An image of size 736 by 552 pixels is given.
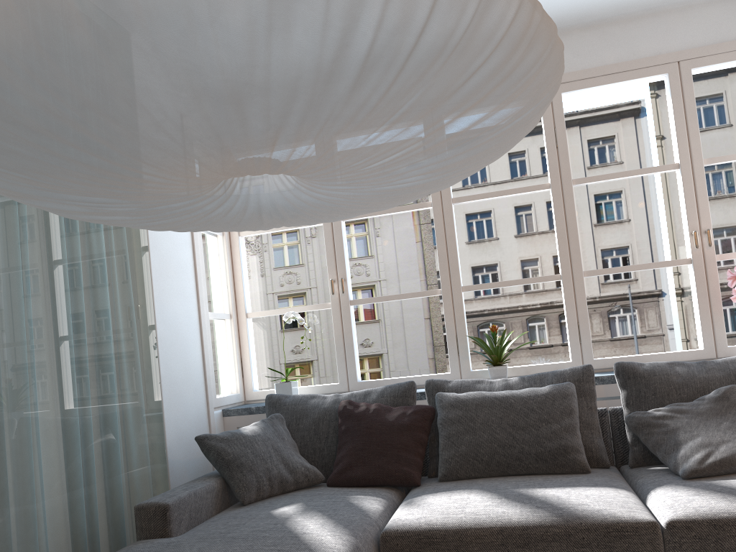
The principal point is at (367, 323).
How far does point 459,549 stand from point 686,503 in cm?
79

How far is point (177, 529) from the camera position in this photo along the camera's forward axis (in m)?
2.48

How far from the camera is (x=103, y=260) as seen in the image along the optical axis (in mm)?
2807

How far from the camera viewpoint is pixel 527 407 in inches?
114

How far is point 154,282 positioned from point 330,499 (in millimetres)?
1400

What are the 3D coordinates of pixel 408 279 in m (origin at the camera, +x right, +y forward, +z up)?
(3.87, 60.60, 4.25)

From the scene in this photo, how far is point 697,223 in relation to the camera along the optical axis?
3.47 m

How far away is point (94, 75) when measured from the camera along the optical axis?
98 centimetres

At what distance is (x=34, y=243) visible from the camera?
7.90ft

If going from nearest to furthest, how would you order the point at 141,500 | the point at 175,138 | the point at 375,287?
the point at 175,138, the point at 141,500, the point at 375,287

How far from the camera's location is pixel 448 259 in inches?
149

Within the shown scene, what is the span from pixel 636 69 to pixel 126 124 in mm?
3315

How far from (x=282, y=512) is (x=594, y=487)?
1.24 m

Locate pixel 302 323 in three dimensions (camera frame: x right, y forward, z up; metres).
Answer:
(-0.40, 3.83, 0.00)

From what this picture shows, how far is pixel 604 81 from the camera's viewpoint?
3.60m

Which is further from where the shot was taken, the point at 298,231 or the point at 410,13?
the point at 298,231

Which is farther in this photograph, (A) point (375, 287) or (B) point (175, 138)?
(A) point (375, 287)

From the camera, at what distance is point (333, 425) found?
3.19 m

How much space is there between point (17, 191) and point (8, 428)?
3.65ft

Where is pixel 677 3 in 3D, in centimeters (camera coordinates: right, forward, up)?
(171, 350, 176)

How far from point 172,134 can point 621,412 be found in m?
2.56

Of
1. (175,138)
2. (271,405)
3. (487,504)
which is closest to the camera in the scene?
(175,138)

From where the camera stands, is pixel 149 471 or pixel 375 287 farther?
pixel 375 287
